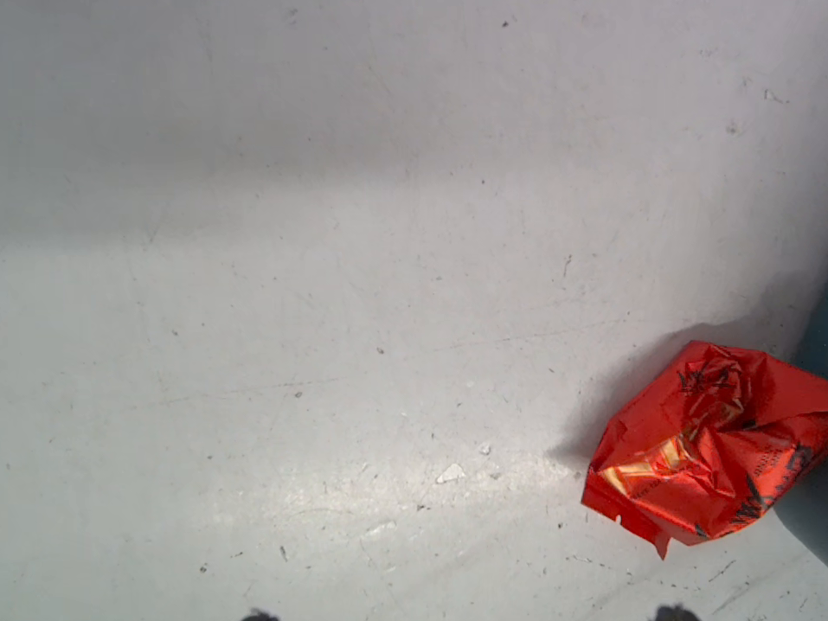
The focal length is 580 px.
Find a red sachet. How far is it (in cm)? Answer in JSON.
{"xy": [731, 420], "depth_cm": 18.7}
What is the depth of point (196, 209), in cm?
15.8
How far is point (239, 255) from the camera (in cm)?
16.4
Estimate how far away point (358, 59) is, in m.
0.16
